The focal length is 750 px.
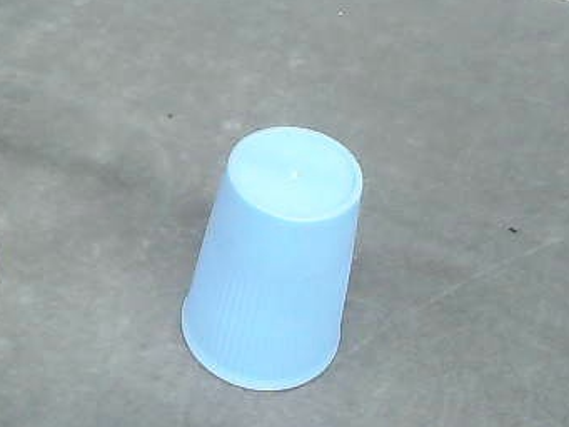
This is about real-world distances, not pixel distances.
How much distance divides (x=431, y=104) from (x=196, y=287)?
262mm

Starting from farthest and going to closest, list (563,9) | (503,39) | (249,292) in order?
(563,9)
(503,39)
(249,292)

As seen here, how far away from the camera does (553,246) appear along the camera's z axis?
0.471 metres

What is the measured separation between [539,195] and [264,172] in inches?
9.86

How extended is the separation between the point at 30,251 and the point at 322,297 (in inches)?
6.66

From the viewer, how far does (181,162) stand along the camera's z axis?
47.1 cm

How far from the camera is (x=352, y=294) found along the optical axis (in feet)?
1.378

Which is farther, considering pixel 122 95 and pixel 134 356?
pixel 122 95

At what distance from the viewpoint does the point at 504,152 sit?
52.6 cm

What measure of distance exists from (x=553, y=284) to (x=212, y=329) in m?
0.210

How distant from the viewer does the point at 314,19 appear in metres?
0.606

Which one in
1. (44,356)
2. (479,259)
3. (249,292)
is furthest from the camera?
(479,259)

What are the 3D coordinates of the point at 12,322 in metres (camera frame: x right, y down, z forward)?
(-0.137, 0.055, 0.369)

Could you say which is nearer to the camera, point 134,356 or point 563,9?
point 134,356

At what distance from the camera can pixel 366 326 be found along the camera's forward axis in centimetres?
40.6

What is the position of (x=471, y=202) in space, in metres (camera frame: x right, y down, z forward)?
(0.116, -0.006, 0.487)

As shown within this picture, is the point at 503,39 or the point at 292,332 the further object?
the point at 503,39

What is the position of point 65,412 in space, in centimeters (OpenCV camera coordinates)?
(-10.2, 9.3, 34.0)

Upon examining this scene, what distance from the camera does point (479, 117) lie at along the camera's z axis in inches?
21.61

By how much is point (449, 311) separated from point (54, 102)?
281 mm

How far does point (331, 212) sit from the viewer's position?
0.309 meters

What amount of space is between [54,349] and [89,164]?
13.6 cm

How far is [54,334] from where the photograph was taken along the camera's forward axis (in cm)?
36.9
